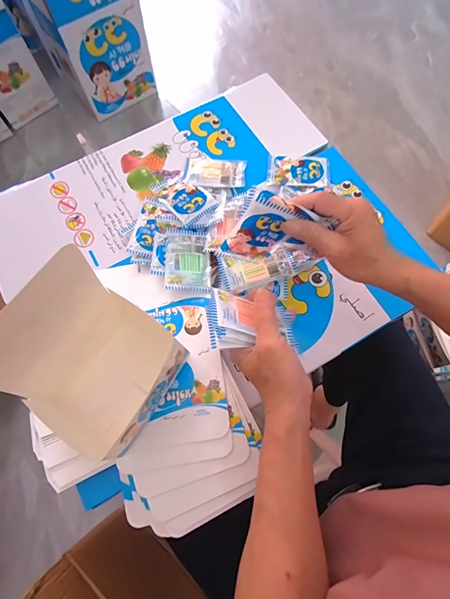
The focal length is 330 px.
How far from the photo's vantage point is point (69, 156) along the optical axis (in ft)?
4.83

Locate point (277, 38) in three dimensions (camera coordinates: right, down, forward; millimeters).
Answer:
(225, -1123, 1427)

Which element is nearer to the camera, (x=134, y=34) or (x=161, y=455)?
(x=161, y=455)

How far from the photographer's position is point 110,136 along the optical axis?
140.1 centimetres

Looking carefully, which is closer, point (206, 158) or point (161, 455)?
point (161, 455)

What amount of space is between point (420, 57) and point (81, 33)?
135.5cm

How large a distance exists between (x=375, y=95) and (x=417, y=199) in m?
0.52

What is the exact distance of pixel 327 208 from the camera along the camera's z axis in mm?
350

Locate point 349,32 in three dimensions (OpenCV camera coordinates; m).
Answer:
(0.536, -1.149, 1.430)

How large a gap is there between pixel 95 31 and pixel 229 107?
0.85 m

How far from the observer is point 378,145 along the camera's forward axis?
50.38 inches

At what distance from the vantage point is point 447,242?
112.8 cm

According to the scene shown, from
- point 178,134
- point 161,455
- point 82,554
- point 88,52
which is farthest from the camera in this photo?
point 88,52

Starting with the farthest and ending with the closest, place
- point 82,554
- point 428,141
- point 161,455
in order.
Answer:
point 428,141
point 82,554
point 161,455

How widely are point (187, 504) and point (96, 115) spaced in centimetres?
142.8

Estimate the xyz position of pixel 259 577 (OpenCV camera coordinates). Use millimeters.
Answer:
(30, 245, 291)

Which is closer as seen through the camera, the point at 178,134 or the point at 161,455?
the point at 161,455

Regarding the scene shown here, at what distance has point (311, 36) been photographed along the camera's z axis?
1433 millimetres

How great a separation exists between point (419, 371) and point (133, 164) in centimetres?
60.2

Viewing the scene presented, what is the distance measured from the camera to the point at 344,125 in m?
1.33

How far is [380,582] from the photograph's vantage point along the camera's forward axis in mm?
257

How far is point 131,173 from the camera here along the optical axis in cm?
56.4

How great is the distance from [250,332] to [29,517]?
972 millimetres
